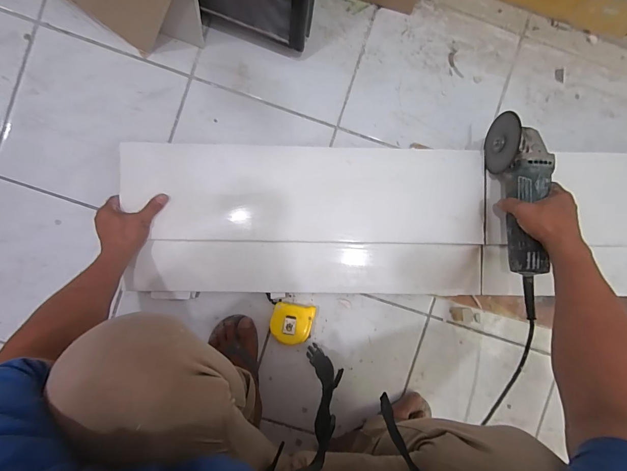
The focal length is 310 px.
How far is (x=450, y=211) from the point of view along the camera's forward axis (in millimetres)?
582

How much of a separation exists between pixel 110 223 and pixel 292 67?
43.3cm

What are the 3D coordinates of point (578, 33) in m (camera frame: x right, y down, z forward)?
(0.531, -0.404, 0.624)

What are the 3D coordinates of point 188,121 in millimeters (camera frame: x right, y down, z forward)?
(-242, -220, 601)

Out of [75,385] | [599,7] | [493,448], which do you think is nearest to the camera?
[75,385]

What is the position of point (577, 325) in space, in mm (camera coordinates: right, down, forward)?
(311, 106, 366)

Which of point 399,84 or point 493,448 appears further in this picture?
point 399,84

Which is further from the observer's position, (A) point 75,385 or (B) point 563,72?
(B) point 563,72

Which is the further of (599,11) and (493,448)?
(599,11)

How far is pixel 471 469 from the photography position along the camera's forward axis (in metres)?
0.293

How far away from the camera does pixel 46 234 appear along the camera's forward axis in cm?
57.7

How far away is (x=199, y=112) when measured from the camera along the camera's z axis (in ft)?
1.974

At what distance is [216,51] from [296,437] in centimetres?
77.1

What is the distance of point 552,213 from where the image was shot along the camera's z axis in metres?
0.448

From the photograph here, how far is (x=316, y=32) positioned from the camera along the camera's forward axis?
60.1 cm

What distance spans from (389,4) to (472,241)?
1.566 feet

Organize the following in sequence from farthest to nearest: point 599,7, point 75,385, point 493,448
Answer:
point 599,7 → point 493,448 → point 75,385

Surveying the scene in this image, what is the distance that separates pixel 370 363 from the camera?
62.7 centimetres

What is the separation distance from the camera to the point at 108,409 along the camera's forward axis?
0.739 ft

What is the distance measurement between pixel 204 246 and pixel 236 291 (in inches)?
4.09

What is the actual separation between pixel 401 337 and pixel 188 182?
513 millimetres

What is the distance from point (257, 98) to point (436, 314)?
0.557m

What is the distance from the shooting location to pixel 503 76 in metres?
0.622
